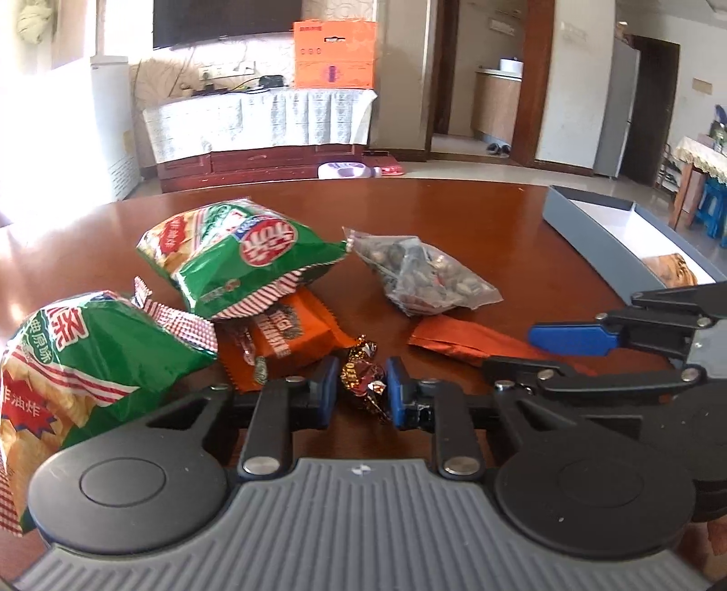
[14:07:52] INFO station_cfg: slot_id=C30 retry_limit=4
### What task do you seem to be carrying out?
Picking up a small wrapped item

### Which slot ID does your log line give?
The log line gives the slot ID as C30.

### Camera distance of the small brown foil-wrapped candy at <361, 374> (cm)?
14.5 centimeters

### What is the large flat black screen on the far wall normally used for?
Watching TV or videos

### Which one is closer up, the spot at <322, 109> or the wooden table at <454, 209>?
the wooden table at <454, 209>

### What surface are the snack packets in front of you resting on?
A brown wooden tabletop

